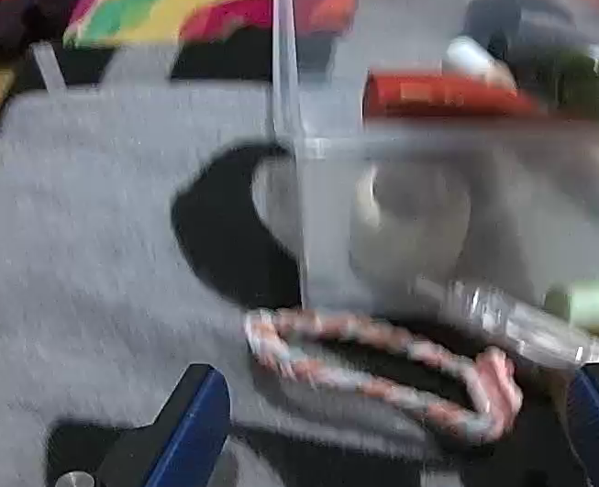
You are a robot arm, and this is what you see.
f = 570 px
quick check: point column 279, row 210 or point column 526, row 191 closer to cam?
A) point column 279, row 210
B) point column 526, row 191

B

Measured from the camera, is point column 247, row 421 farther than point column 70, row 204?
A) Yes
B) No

B

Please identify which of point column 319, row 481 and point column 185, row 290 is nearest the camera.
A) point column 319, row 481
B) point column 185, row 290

A

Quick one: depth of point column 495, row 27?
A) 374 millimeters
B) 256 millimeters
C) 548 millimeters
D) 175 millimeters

B

